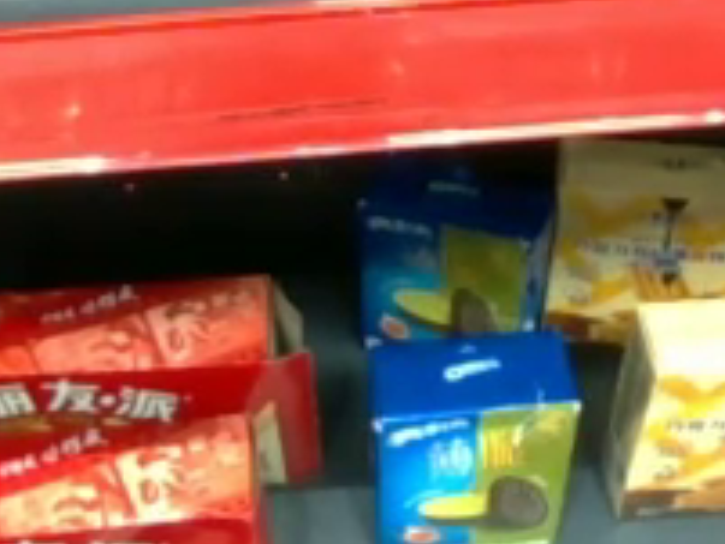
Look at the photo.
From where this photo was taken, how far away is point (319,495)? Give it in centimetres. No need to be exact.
61 centimetres.

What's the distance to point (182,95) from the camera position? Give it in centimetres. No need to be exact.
27 centimetres.

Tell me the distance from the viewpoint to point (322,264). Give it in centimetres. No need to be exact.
70 centimetres.

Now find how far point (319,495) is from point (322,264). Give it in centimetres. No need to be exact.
15 centimetres.

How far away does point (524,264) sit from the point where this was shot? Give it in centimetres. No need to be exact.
59 centimetres.

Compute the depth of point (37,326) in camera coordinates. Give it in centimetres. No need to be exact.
54 centimetres.

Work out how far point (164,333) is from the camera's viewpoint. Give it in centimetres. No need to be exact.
54 centimetres.

